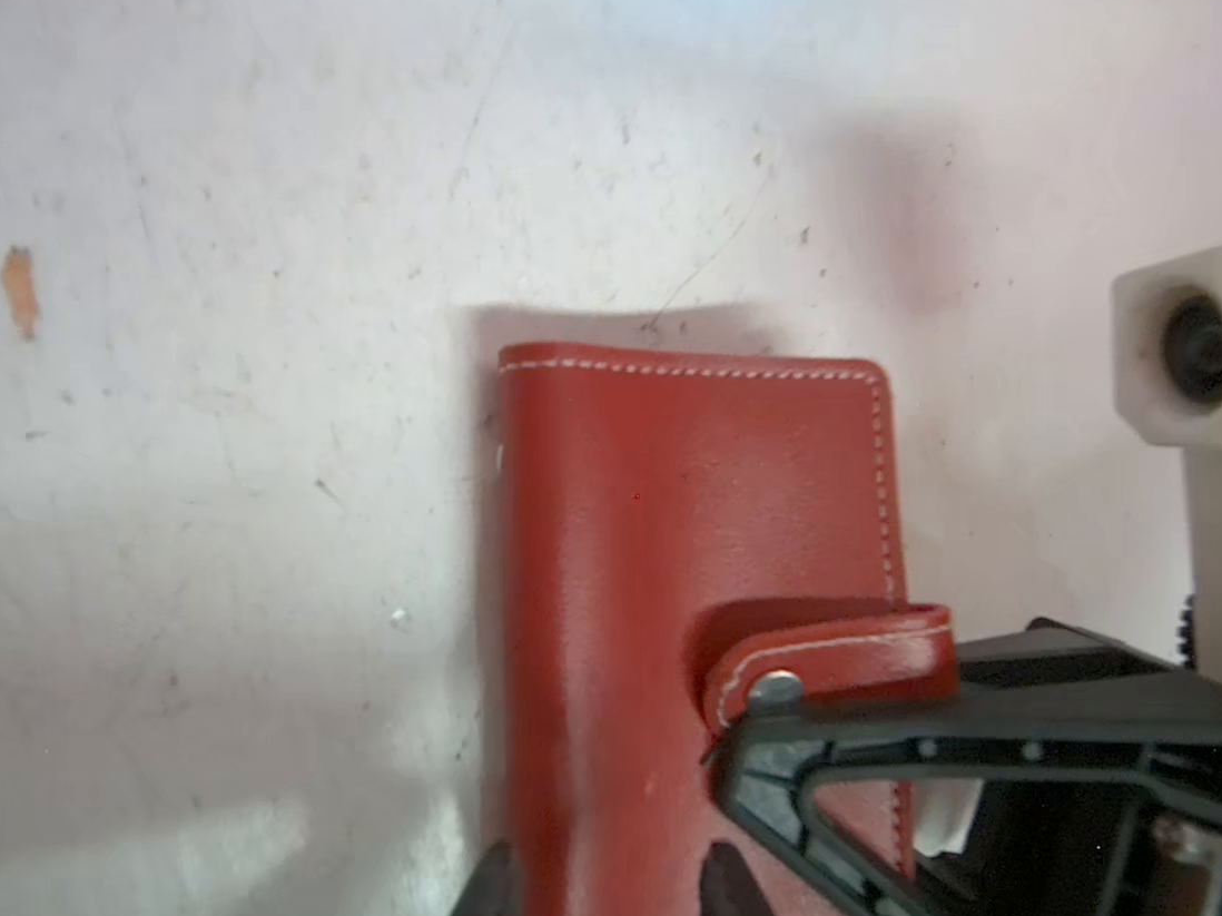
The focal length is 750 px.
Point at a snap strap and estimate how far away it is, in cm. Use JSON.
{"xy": [841, 648], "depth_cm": 12.5}
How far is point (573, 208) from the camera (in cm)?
13.2
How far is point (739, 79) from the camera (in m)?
0.16
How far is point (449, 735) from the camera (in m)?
0.11
